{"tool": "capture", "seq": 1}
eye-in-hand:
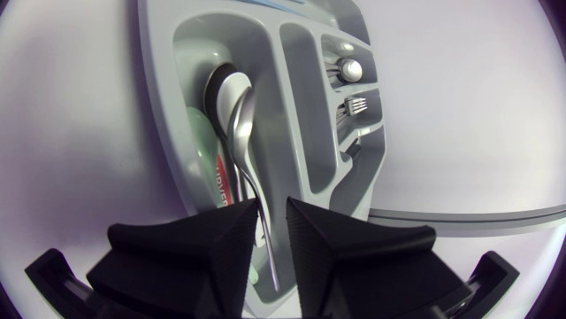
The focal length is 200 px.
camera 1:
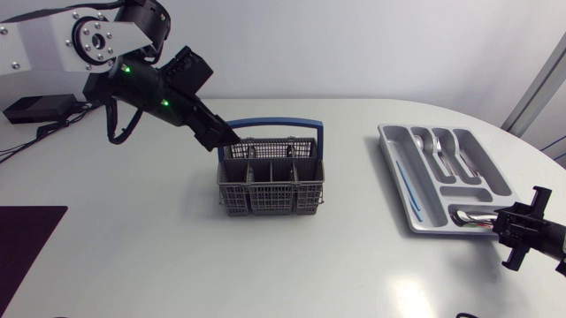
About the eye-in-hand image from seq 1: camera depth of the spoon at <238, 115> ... 10.2 cm.
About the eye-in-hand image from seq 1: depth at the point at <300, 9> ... 20.9 cm.
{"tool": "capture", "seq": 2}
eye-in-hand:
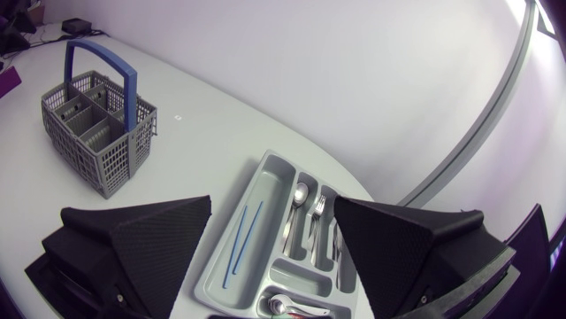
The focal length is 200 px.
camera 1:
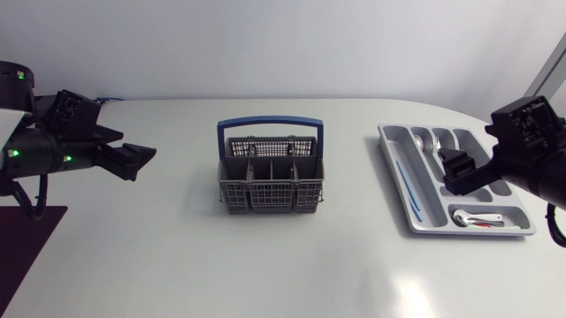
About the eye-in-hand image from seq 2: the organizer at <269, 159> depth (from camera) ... 47.0 cm.
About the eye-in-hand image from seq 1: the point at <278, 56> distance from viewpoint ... 10.5 cm.
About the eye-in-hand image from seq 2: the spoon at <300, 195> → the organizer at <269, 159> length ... 11.6 cm.
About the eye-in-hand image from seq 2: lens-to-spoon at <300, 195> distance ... 46.3 cm.
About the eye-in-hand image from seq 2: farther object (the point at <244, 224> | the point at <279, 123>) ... The point at <279, 123>.
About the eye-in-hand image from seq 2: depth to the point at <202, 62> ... 68.2 cm.
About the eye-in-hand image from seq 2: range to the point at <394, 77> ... 58.5 cm.
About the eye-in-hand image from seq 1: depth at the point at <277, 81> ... 10.8 cm.
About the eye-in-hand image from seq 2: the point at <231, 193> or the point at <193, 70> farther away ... The point at <193, 70>.
